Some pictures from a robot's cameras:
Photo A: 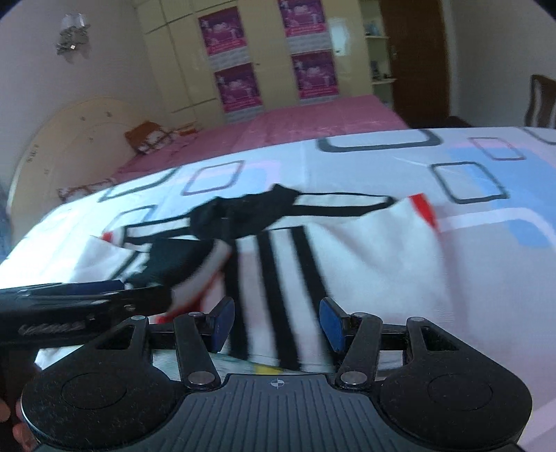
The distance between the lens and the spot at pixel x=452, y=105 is 2423 millimetres.
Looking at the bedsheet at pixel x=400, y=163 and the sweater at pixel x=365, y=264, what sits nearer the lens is the sweater.
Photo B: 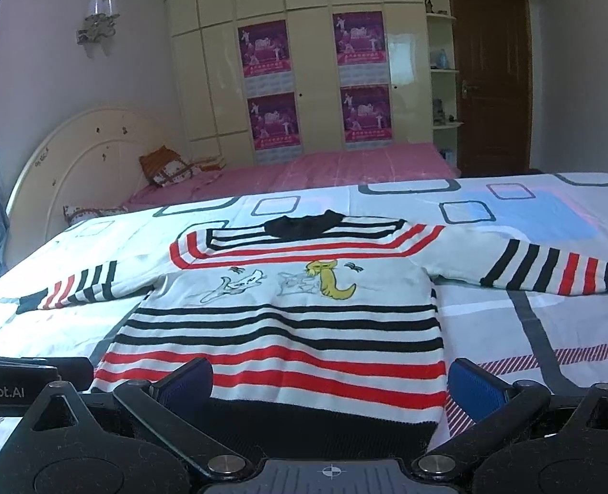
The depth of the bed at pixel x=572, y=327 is 339 millimetres.
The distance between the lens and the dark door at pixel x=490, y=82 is 2866 millimetres.
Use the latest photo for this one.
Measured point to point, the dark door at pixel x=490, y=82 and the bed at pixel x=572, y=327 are 3385 millimetres apart.
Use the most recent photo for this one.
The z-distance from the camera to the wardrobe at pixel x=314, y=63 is 2579 millimetres.
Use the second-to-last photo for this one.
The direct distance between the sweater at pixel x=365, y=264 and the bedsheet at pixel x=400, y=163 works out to 234 millimetres.
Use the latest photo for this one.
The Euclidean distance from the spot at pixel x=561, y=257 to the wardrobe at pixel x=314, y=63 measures 2594 millimetres.
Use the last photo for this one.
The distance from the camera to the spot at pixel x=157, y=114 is 2429 millimetres.
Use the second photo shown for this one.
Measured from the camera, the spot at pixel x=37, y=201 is 1267 millimetres away.
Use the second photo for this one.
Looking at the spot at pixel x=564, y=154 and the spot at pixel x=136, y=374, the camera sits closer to the spot at pixel x=136, y=374.
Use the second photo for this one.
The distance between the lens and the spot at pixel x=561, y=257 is 471 millimetres.
